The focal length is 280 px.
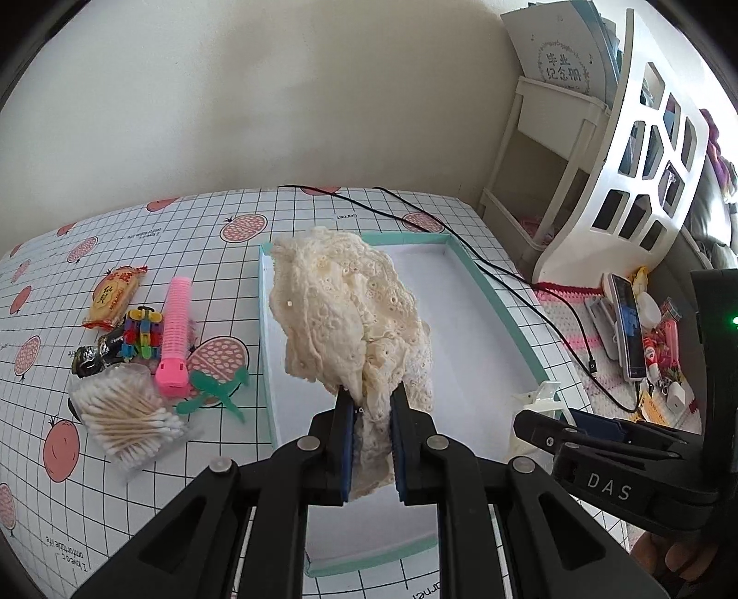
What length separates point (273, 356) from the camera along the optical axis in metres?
0.226

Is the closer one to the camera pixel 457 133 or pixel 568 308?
pixel 568 308

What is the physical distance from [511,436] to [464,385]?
0.070 metres

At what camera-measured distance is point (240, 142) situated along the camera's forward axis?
40.8cm

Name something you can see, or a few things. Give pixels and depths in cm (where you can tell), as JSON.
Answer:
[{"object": "scrunchie", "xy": [351, 318], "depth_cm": 10.7}, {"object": "swabs", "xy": [129, 415]}, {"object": "tabletop", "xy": [56, 341]}]

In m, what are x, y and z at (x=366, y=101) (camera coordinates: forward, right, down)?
(0.393, -0.002, -0.379)

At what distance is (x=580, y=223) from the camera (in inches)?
10.41

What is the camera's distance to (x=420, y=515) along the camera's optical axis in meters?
0.160

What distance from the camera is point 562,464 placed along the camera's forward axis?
3.35 inches

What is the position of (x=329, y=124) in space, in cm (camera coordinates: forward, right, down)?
(41.8, -6.8, -34.4)

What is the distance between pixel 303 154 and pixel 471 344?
0.440 meters

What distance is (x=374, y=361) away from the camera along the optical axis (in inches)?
4.46

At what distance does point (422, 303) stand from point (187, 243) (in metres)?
0.307

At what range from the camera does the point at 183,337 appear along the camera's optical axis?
19.4 centimetres

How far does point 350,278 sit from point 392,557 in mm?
159

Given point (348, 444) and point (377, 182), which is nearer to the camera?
point (348, 444)

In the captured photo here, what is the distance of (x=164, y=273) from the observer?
0.892 ft

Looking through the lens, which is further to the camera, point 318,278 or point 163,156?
point 163,156
